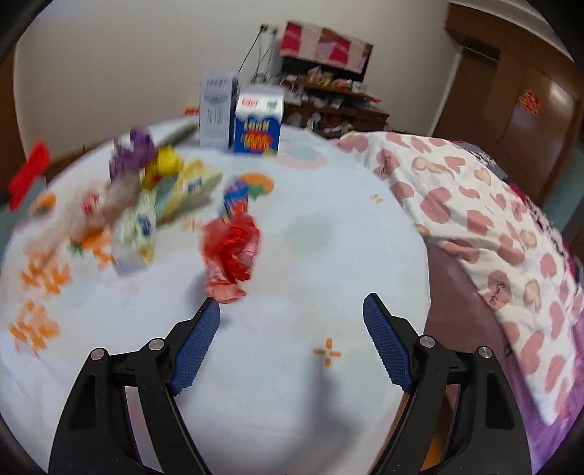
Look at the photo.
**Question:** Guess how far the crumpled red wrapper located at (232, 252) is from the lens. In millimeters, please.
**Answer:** 128 millimeters.

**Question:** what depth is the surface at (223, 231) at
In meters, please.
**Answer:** 0.132 meters.

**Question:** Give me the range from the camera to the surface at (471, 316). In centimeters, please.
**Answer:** 45.2 centimeters.

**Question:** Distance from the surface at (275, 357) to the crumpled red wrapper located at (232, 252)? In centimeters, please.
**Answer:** 7.9 centimeters.

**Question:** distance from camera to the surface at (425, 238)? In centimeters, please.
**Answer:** 57.4 centimeters.

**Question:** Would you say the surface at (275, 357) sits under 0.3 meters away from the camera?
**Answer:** Yes.

